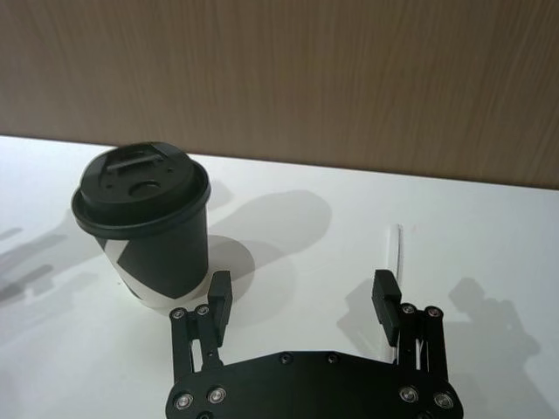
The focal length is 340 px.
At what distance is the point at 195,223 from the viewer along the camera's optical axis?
23.6cm

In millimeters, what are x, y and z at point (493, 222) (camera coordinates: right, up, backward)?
(220, -13, -354)

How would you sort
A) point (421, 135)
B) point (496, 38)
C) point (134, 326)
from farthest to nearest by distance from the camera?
point (421, 135) → point (496, 38) → point (134, 326)

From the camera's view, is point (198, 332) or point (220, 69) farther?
point (220, 69)

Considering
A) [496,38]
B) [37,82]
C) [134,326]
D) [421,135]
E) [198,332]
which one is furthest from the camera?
[37,82]

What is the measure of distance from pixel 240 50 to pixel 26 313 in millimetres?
318

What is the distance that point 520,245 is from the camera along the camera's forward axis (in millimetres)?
326

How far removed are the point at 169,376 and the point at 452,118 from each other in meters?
0.362

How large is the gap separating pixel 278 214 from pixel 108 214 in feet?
0.624

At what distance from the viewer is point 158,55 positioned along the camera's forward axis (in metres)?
0.396

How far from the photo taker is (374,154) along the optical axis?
41.4 centimetres

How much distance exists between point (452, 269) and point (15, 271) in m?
0.391

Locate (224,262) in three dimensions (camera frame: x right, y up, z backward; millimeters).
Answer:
(-51, -48, -314)

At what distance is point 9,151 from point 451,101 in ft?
1.876

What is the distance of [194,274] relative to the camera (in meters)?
0.264

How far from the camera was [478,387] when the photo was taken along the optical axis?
0.223 m

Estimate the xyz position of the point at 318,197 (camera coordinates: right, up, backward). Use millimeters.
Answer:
(42, 13, -390)

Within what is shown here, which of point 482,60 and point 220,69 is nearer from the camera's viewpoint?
point 482,60

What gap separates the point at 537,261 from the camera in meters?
0.311

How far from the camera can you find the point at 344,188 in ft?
1.319

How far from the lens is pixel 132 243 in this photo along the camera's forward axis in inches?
8.41

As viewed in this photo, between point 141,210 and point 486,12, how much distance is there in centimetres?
33.5

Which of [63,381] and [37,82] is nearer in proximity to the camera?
[63,381]
